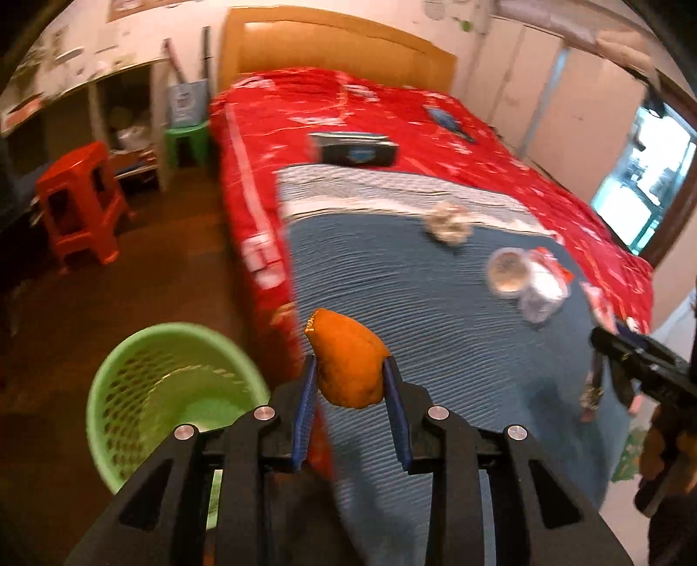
**Distance from camera to the spot at pixel <243, 438>: does it exceed 0.03 m? Answer yes or no.**
Yes.

**How much farther off is the spot at pixel <430, 96> than the spot at pixel <223, 402> in metres? No need to be exact. Tell me briefly.**
Around 0.81 m, I think.

**From where this photo was taken, how far away is the spot at pixel <438, 444> in metres? No need to be exact. Answer in a sentence.**
It's about 0.07 m away.

**Give the range difference of the spot at pixel <187, 166> relative to the spot at pixel <241, 76>. I need it in metres. No need to be exact. Tell me briefly.**
0.27 m farther.

**How far away does the spot at pixel <212, 128> sit from the point where this was shot in metres? No need to be exact. Tell me briefly.**
Somewhere near 0.99 m.

